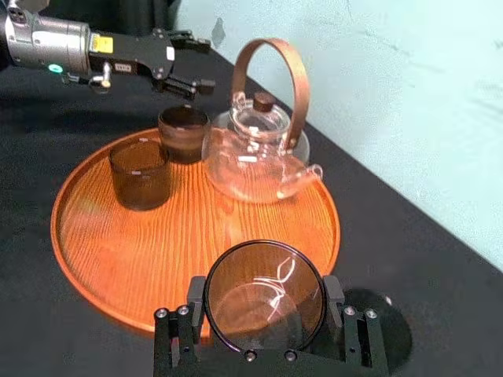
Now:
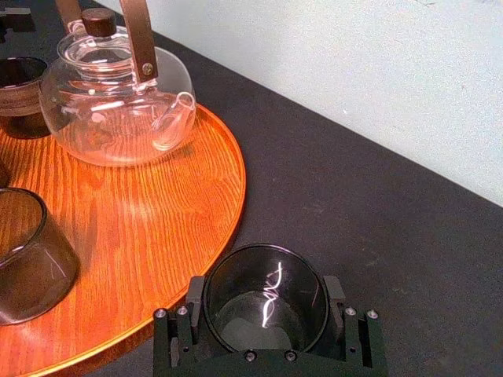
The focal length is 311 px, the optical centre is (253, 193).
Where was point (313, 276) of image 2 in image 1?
[398, 316]
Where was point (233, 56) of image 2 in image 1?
[330, 126]
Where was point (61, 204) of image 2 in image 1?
[205, 220]
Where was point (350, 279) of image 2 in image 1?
[412, 328]
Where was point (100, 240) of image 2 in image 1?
hidden
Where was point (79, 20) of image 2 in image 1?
[242, 94]
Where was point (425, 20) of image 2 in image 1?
out of view
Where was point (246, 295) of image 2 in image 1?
hidden
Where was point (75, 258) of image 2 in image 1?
hidden
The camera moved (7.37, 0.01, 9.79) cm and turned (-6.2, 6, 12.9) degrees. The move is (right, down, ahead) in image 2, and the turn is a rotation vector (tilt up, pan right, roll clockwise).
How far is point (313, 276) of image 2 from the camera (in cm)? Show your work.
Match in image 1: (398, 316)
Lens distortion: small
With the camera's turn undone = (398, 316) rotated by (6.2, -6, -12.9) degrees = (375, 245)
Shift in x = 375 − 313 = 62 px
Pixels from centre = 375 − 253 = 122 px
Depth = (focal length × move right − pixels from centre × move ahead) ÷ shift = (311 × 7.37 − 122 × 9.79) ÷ 62 = (2292.07 − 1194.38) ÷ 62 = 1097.69 ÷ 62 = 17.7 cm
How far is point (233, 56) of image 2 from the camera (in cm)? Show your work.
Match in image 1: (330, 126)
Lens distortion: small
With the camera's turn undone = (330, 126) rotated by (6.2, -6, -12.9) degrees = (278, 79)
Shift in x = 278 − 233 = 45 px
Pixels from centre = 278 − 253 = 25 px
Depth = (focal length × move right − pixels from centre × move ahead) ÷ shift = (311 × 7.37 − 25 × 9.79) ÷ 45 = (2292.07 − 244.75) ÷ 45 = 2047.32 ÷ 45 = 45.5 cm
